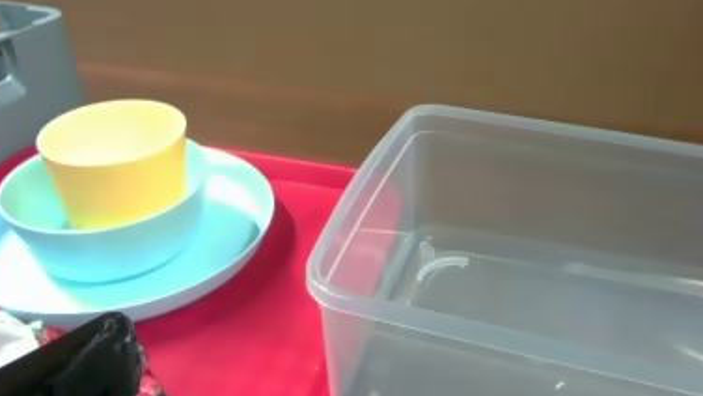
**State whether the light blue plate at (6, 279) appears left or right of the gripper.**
left

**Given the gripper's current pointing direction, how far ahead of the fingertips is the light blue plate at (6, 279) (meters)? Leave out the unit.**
0.204

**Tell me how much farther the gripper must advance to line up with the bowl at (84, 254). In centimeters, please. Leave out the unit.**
19.2

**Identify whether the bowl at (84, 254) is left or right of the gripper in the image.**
left

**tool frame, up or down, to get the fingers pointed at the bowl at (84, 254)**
down

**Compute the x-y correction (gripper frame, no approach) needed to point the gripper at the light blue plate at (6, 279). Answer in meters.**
left: 0.246, down: 0.156

